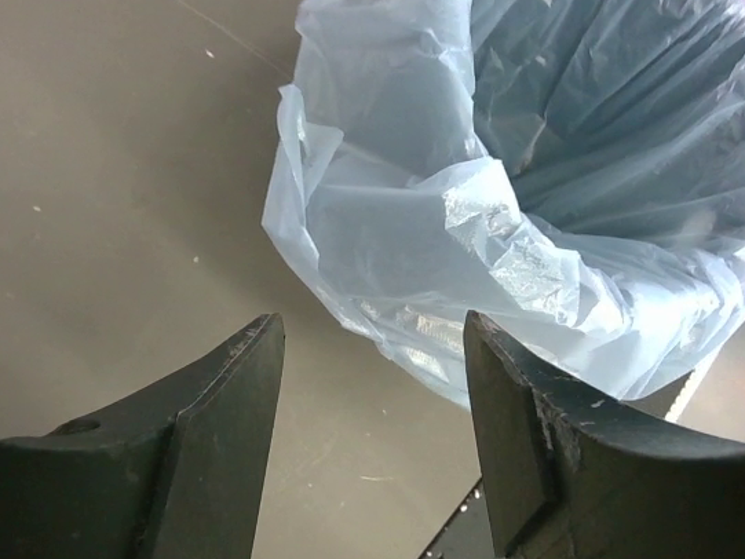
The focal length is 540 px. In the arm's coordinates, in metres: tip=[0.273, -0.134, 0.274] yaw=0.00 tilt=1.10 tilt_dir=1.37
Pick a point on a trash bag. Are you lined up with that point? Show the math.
Trash bag: pixel (540, 120)
Spot straight below the gripper: (244, 350)
Error right in the picture ≈ 0.183 m
Error up in the picture ≈ 0.157 m
Picture right, in the arm's axes = (cos(yaw), sin(yaw)) = (cos(0.00), sin(0.00)) = (1.000, 0.000)
Picture up, in the arm's axes = (-sin(yaw), cos(yaw)) = (0.000, 1.000)
Move = error right · picture right + error up · picture up = 0.183 · (1.000, 0.000) + 0.157 · (0.000, 1.000) = (0.183, 0.157) m
New position = tip + move = (0.273, -0.134) + (0.183, 0.157) = (0.456, 0.023) m
Distance to move = √(0.183² + 0.157²) = 0.241 m
Lined up (within 0.02 m)? 0.241 ≥ 0.02, so no
